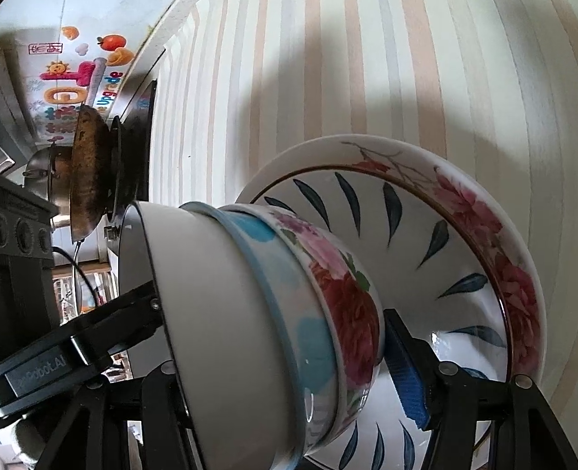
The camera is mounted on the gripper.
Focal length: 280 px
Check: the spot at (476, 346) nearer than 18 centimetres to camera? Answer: yes
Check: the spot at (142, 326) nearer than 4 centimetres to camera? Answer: no
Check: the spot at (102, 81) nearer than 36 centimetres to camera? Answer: no
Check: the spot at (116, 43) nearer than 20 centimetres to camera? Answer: no
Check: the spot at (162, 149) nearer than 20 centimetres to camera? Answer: no
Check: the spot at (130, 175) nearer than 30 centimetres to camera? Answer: no
